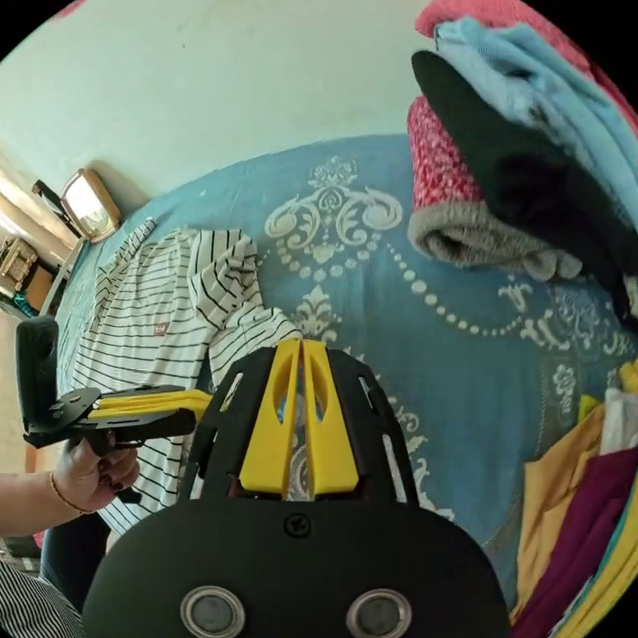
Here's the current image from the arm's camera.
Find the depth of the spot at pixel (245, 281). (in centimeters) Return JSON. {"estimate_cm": 37.1}
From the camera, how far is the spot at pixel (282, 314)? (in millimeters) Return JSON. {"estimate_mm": 312}
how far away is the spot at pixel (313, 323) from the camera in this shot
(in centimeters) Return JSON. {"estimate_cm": 31.1}
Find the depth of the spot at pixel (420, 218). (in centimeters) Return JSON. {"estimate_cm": 25.6}
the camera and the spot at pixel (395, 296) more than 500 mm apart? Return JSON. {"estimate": false}
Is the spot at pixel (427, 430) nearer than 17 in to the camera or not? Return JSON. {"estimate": true}
